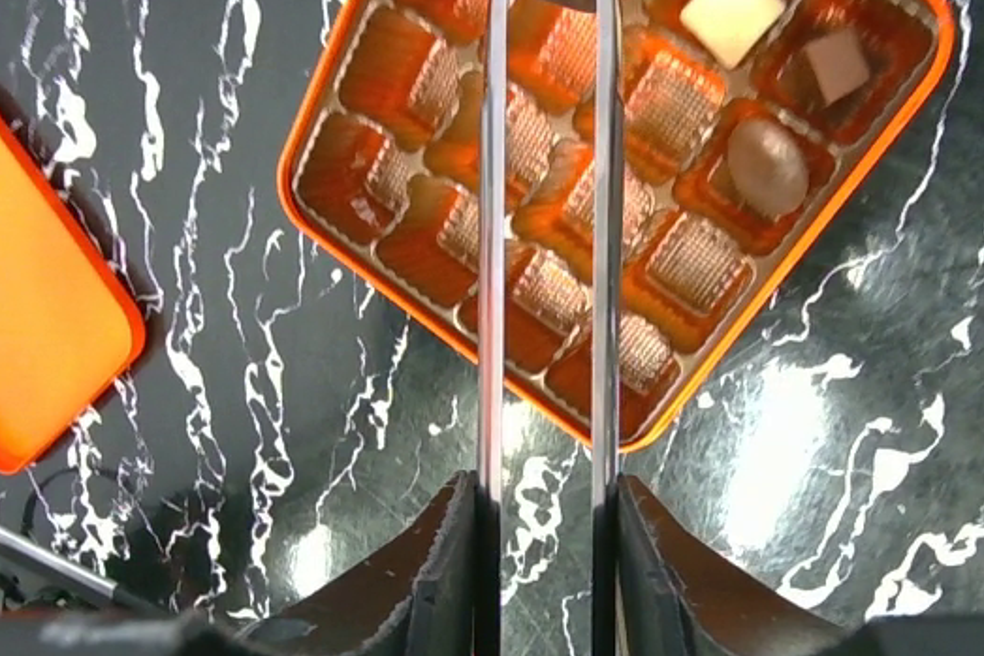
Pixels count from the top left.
which one closer to gripper, the orange lid or the cream square chocolate?
the cream square chocolate
how far ahead of the gripper tips is the brown square along its axis
150 mm
If I wanted my jaws lined up with the brown square, how far would I slide sideways?
right: 93 mm
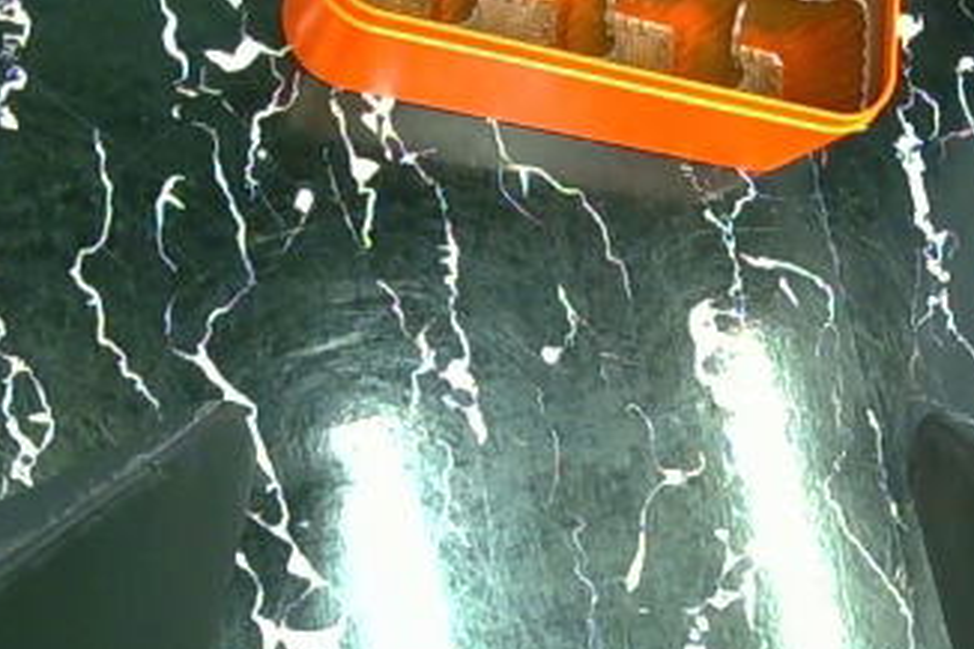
how far ahead of the gripper tips is the box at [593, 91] along its axis
183 mm
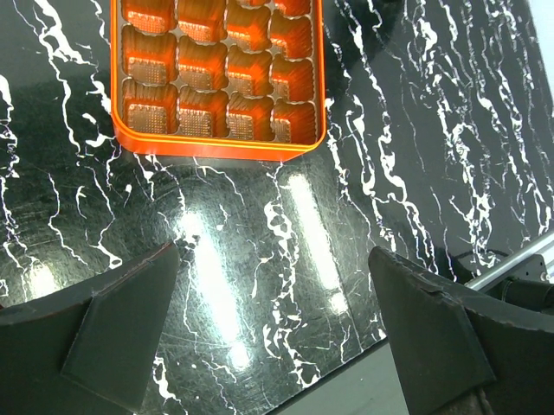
how far ahead of the gripper tips is the orange box at [216, 148] along its axis
147 mm
